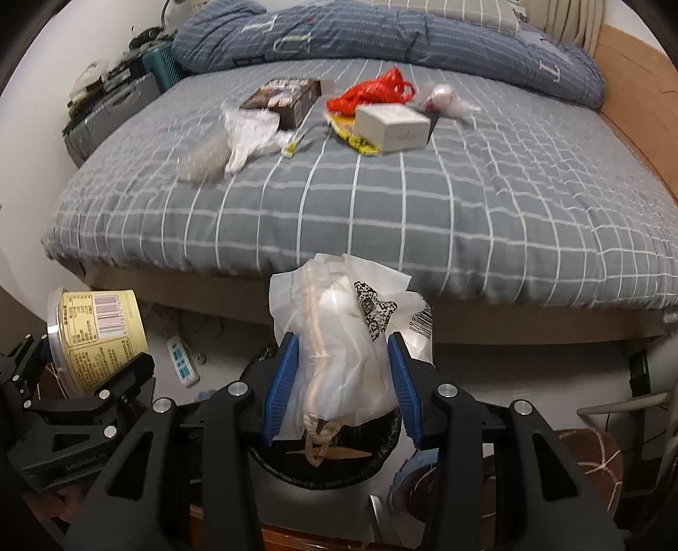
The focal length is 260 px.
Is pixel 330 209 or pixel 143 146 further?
pixel 143 146

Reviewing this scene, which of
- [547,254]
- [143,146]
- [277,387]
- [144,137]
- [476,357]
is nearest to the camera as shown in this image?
[277,387]

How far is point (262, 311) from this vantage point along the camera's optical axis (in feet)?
1.352

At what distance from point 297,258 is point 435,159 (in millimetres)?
198

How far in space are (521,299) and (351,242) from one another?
200 mm

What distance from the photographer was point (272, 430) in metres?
0.067

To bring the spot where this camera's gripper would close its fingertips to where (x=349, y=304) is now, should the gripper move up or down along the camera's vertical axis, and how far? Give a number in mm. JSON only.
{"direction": "up", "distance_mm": 24}

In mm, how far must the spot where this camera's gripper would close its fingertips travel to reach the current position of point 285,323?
34

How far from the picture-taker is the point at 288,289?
13.0 cm

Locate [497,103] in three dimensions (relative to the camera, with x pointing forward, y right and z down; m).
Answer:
(0.459, 0.376, -0.428)

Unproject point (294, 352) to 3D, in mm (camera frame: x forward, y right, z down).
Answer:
(101, -21, 31)

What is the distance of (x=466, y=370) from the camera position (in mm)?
630

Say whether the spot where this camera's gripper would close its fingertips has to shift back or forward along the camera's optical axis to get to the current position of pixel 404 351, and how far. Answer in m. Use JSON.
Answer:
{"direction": "back", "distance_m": 0.033}

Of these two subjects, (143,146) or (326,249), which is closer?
(326,249)

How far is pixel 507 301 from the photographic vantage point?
24.9 cm

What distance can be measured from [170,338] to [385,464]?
0.745 metres

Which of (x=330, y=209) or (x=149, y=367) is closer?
(x=149, y=367)

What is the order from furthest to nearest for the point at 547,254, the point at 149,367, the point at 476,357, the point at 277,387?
1. the point at 476,357
2. the point at 547,254
3. the point at 149,367
4. the point at 277,387

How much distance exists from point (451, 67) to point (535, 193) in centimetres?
72.6

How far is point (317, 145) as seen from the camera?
30.9 centimetres

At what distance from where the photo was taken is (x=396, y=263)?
23.8cm

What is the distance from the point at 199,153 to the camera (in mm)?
254

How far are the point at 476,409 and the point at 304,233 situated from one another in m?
0.213

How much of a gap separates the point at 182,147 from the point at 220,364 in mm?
582

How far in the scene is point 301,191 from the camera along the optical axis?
0.826 feet

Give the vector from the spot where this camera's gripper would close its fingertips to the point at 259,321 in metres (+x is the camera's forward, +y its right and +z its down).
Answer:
(0.326, -0.159, 0.046)

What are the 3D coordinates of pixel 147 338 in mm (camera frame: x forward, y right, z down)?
(701, -691, 216)
